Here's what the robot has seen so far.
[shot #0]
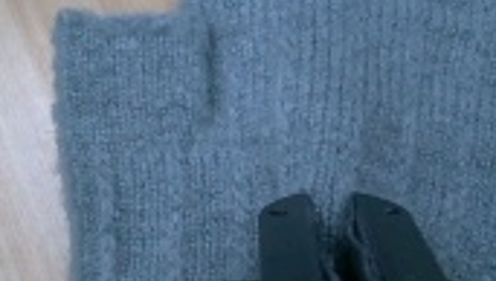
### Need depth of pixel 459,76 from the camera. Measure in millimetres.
127

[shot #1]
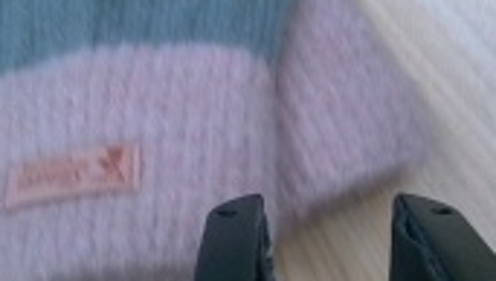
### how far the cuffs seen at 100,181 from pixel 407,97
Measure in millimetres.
78

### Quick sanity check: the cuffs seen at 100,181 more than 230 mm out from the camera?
nope

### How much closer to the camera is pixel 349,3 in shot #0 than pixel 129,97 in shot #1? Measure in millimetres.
21

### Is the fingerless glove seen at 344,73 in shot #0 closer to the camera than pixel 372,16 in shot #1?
yep

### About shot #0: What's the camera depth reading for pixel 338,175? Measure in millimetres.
123

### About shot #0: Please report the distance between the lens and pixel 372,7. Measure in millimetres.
129

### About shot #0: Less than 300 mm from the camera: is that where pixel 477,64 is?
yep

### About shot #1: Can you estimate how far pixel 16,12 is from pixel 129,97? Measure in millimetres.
38

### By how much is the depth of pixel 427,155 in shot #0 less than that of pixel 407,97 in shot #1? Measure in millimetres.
33

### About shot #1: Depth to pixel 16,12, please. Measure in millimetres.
161

